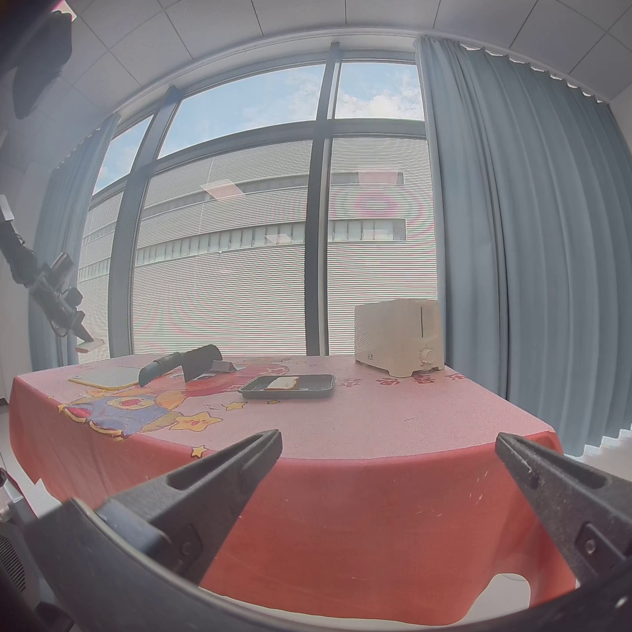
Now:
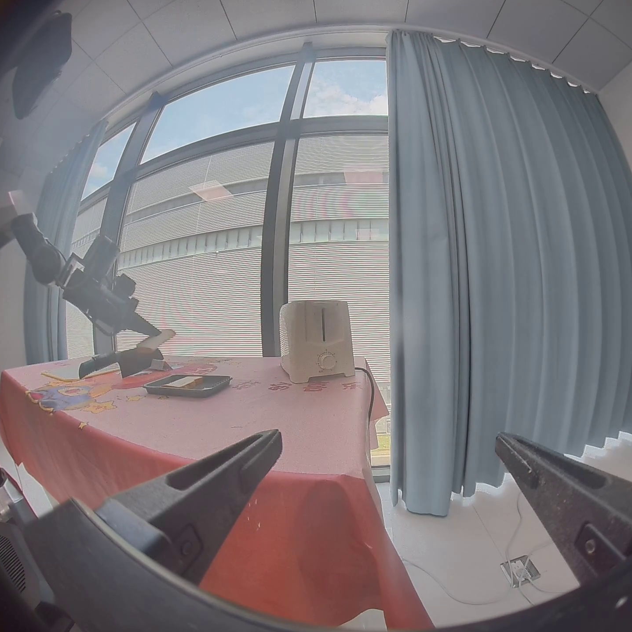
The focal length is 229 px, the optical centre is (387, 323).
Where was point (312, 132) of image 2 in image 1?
[343, 132]
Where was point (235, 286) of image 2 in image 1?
[271, 285]
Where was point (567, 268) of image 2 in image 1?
[588, 270]
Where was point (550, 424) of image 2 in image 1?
[574, 416]
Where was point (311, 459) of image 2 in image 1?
[513, 429]
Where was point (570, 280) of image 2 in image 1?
[591, 281]
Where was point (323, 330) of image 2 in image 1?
[421, 327]
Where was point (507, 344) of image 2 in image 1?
[539, 339]
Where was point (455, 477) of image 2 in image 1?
hidden
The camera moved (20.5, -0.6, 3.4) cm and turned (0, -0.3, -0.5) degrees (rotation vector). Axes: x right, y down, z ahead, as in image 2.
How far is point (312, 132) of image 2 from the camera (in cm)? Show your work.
In image 1: (343, 132)
Lens distortion: too large to triangulate
Depth ≈ 100.6 cm
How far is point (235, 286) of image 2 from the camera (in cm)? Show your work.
In image 1: (271, 285)
Lens distortion: too large to triangulate
Depth ≈ 105.2 cm
